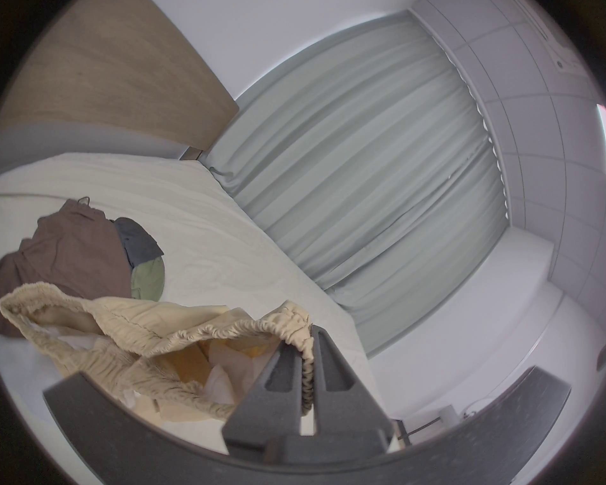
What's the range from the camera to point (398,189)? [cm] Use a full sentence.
By my estimate, point (398,189) is 119.7 centimeters from the camera.
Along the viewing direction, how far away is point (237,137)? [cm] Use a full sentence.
Seen from the camera, point (237,137) lies at a depth of 95.4 centimeters.
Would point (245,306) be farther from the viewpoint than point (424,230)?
No
